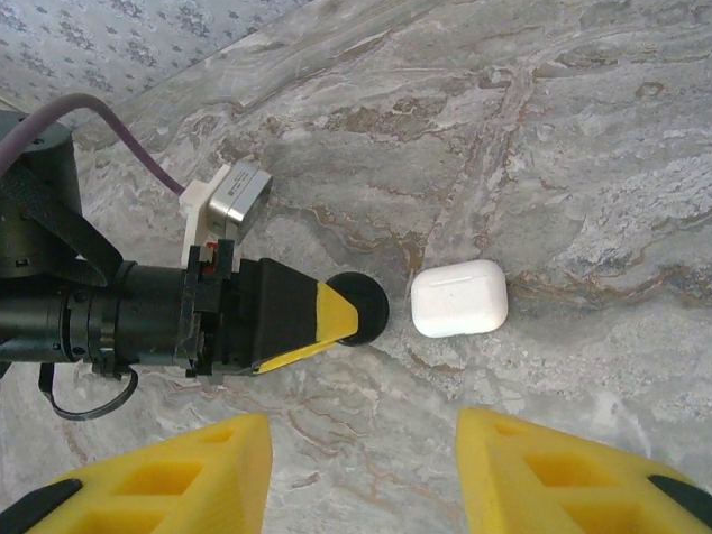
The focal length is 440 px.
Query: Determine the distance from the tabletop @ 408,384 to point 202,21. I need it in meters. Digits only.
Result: 0.563
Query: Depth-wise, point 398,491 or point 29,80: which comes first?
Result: point 398,491
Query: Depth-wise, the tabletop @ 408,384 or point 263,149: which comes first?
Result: tabletop @ 408,384
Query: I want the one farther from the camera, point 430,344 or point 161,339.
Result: point 430,344
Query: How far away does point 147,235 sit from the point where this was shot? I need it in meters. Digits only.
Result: 0.518
